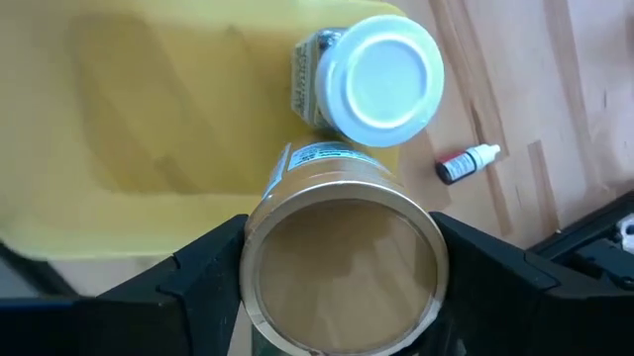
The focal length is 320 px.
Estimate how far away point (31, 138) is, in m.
0.191
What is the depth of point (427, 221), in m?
0.083
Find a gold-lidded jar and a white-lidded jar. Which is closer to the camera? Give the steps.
Gold-lidded jar: pixel (344, 268), depth ≈ 8.7 cm
White-lidded jar: pixel (369, 68), depth ≈ 11.3 cm
Comparison: 8.7 < 11.3
Closer: gold-lidded jar
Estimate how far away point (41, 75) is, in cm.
18.3
